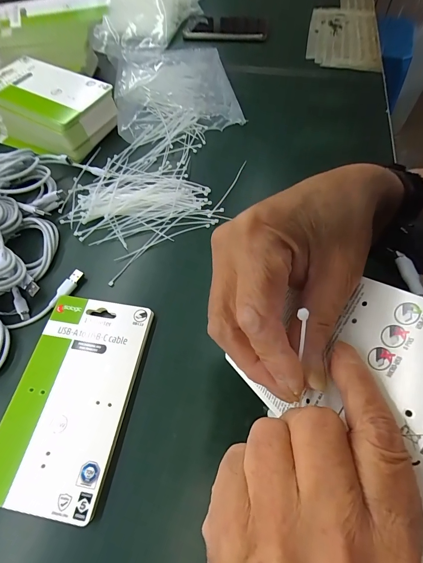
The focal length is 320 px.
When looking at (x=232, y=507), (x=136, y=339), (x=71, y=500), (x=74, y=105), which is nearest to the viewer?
(x=232, y=507)

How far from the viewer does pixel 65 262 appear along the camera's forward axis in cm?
36.4

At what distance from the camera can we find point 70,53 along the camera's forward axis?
0.474 m

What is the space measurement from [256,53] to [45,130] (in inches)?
16.55

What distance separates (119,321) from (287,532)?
0.237 m

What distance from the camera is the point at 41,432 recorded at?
0.266 metres

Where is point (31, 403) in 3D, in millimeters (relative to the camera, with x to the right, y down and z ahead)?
(-158, 108, 277)

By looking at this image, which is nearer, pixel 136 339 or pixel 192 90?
pixel 136 339

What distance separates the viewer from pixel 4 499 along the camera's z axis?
0.791ft

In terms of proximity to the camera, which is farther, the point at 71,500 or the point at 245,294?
the point at 71,500

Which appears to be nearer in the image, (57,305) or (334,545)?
(334,545)

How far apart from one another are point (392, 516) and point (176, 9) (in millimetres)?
775

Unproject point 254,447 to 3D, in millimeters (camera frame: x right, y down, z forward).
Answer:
(20, 76, 144)

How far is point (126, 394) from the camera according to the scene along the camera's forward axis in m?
0.282

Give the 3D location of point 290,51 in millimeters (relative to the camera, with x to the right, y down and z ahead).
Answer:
(154, -446, 611)

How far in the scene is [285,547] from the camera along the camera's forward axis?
11.6 cm

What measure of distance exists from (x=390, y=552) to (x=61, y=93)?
0.545 meters

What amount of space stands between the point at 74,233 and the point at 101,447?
23.8cm

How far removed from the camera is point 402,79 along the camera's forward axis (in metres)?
1.045

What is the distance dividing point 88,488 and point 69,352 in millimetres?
115

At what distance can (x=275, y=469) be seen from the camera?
133mm

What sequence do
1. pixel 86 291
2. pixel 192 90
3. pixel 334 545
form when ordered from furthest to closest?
pixel 192 90 → pixel 86 291 → pixel 334 545

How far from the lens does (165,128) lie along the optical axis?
18.22 inches
